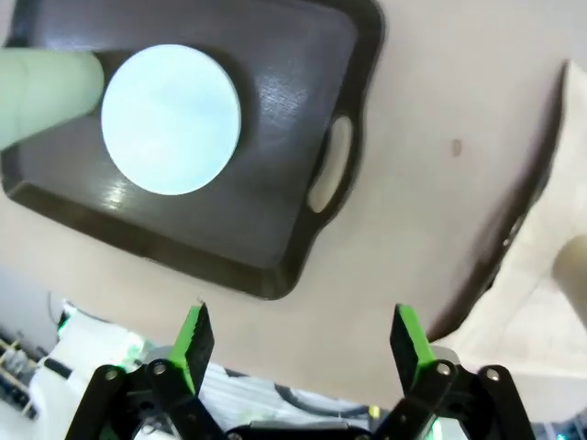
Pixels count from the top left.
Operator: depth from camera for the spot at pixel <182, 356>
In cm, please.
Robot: Roughly 10.1 cm
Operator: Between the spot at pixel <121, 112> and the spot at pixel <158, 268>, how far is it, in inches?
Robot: Roughly 7.5 in
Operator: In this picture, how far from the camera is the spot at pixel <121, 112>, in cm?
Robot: Roughly 21.9 cm
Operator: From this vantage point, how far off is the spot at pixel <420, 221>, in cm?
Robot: Roughly 29.5 cm
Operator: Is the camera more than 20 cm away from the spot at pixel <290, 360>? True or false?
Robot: True
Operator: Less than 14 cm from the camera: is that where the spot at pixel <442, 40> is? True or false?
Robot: False
